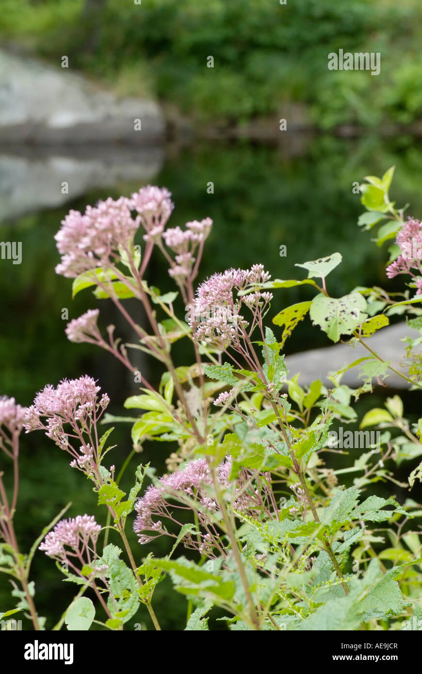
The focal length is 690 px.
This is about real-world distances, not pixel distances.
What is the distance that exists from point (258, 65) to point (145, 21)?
2.99 m

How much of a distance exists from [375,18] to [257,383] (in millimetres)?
18908

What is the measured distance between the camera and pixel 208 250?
679cm

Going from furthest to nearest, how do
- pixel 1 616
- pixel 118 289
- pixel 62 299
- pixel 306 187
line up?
pixel 306 187, pixel 62 299, pixel 118 289, pixel 1 616

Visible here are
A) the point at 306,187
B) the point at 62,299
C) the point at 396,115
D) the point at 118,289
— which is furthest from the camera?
the point at 396,115

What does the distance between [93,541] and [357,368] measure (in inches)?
112

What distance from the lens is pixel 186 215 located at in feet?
25.3

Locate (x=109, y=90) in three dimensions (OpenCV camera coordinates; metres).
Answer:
(-2.24, -5.45, 15.26)

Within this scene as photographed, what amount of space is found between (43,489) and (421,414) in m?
1.57

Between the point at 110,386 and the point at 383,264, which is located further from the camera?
the point at 383,264

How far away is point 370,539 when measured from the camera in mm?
1286

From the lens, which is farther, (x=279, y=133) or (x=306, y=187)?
(x=279, y=133)

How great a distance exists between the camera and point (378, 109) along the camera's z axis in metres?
17.2

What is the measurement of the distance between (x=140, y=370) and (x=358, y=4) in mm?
16790

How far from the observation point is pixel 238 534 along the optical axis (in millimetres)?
772

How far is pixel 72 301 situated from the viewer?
5.29 m

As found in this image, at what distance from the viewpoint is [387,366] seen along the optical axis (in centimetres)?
101

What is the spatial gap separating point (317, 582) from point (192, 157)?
42.7ft

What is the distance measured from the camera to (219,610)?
5.93ft

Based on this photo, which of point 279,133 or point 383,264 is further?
point 279,133

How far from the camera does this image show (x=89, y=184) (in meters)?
9.70

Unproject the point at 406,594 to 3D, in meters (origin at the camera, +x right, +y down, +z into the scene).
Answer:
(0.42, 0.55, 1.47)

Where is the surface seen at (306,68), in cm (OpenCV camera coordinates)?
(239, -672, 1731)
